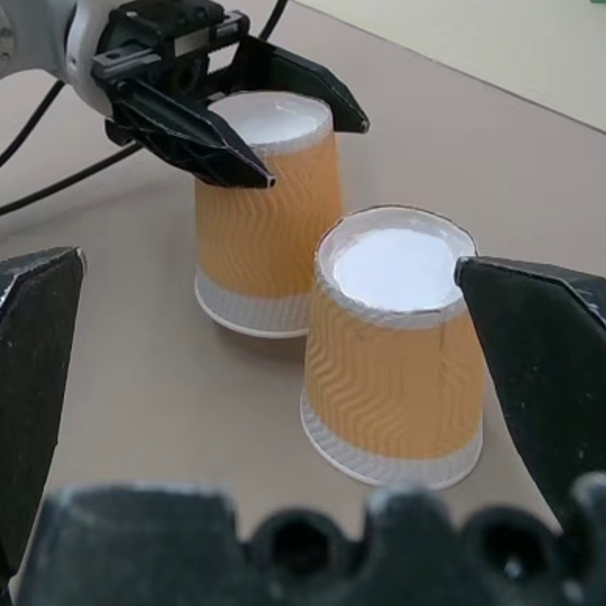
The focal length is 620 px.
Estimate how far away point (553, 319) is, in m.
0.076
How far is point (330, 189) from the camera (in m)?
0.257
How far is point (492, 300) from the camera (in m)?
0.092
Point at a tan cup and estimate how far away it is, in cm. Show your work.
Location: (258, 235)
Edges: (268, 92), (268, 336)
Span in the image = 336 - 92 = 244 px
Physical span ≈ 10.6 cm
Depth = focal length * physical span / span in the image = 620 * 10.6 / 244 = 26.9 cm
